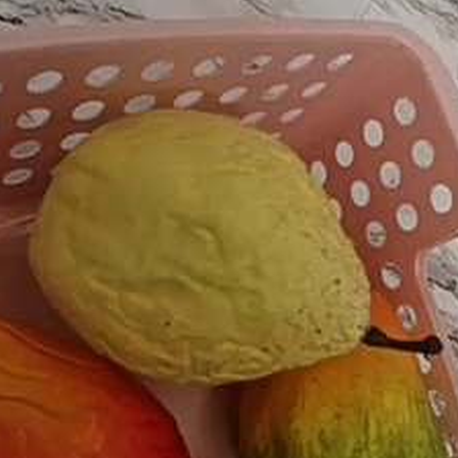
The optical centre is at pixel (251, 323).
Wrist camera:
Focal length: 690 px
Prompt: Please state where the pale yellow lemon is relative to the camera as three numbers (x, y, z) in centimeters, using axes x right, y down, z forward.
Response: [-1.4, -1.7, 15.9]

